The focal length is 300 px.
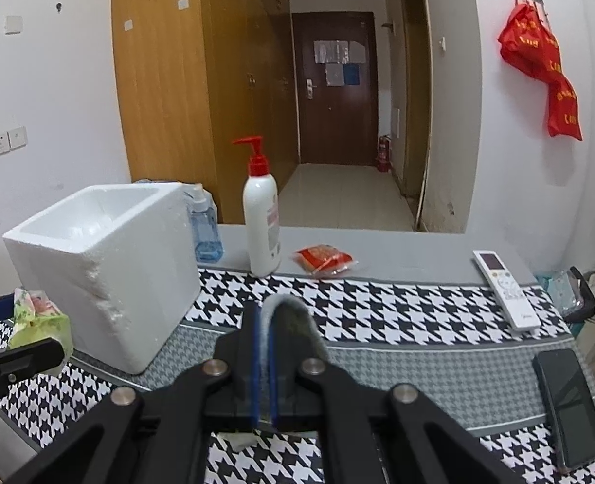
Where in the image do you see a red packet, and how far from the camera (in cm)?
(322, 260), 43.2 cm

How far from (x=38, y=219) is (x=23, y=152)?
101.7 centimetres

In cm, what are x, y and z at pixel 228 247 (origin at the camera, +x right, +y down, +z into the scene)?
(-12.0, 1.1, 51.4)

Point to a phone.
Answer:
(568, 406)

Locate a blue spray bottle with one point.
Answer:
(206,231)

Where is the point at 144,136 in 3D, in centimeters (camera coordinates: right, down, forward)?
(-83.5, -58.7, 142.1)

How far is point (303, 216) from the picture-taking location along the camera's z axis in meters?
2.432

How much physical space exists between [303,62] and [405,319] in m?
3.711

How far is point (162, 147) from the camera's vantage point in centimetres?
144.2

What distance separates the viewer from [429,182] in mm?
1915

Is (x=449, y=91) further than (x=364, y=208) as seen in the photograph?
No

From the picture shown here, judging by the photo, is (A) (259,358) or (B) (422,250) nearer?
(A) (259,358)

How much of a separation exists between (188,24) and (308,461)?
1610 mm

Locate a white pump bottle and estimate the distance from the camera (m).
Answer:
(261, 220), 0.396 m

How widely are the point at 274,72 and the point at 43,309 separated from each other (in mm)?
2821

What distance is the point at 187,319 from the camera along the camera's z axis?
0.354m

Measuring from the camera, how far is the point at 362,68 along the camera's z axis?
317.0 cm

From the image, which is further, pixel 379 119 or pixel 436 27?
pixel 379 119

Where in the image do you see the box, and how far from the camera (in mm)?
[106, 260], 215 mm

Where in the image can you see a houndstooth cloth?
(384,314)

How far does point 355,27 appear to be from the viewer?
9.562 feet

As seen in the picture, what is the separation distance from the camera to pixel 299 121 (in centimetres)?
361.9

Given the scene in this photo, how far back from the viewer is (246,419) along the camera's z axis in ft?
0.214
